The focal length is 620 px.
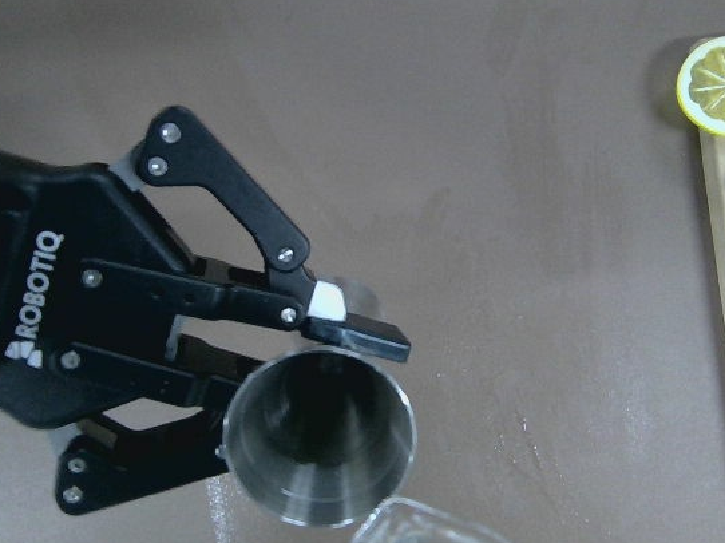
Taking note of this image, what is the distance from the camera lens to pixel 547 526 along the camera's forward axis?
38.5cm

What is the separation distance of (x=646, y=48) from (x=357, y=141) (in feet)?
0.614

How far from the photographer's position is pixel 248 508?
1.299ft

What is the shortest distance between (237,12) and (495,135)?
0.182 metres

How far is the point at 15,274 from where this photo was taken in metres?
0.169

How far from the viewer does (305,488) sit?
16.2 centimetres

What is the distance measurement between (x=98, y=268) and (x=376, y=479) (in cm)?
9.5

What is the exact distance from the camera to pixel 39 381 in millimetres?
178

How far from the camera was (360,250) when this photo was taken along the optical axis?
39.2 cm

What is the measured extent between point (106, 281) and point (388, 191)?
24.1cm

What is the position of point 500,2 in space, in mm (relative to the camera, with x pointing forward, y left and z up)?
(388, -86, 168)

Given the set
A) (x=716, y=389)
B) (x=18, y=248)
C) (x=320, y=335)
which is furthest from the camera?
(x=716, y=389)

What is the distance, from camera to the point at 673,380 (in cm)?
38.1

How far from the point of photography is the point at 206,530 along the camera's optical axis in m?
0.397

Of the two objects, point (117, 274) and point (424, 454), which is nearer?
point (117, 274)

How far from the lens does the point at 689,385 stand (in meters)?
0.381

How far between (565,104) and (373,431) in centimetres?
28.6

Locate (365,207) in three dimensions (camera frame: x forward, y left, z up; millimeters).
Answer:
(392, -2, 40)

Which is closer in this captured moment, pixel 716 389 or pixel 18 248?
pixel 18 248

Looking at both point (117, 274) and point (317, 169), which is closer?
point (117, 274)

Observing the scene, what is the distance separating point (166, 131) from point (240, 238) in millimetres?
231

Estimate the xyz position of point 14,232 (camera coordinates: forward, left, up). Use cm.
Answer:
(16.6, 9.3, 1.1)

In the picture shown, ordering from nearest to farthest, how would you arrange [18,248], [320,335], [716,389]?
1. [18,248]
2. [320,335]
3. [716,389]
